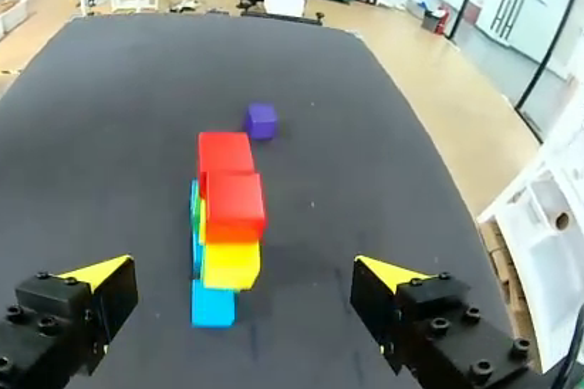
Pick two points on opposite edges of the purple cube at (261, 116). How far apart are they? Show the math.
Real size ≈ 4.4 cm
Endpoints: (261, 102), (261, 139)
Apparent size = 139 − 102 = 37 px
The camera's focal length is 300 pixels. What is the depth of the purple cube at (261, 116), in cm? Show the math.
Distance from the camera = focal length × real size ÷ apparent size = 300 × 4.4 ÷ 37 = 35.7 cm
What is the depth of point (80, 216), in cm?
25.1
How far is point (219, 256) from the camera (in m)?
0.16
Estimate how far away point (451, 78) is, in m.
2.46
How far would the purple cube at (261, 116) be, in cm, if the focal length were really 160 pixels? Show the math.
Distance from the camera = focal length × real size ÷ apparent size = 160 × 4.4 ÷ 37 = 19.0 cm
